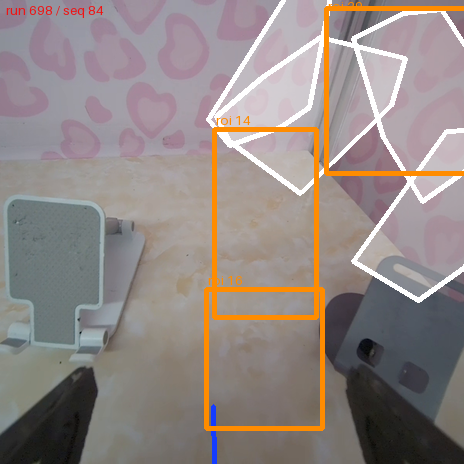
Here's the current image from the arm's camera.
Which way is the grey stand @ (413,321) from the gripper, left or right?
right
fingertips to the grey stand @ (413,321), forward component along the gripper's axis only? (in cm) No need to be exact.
6
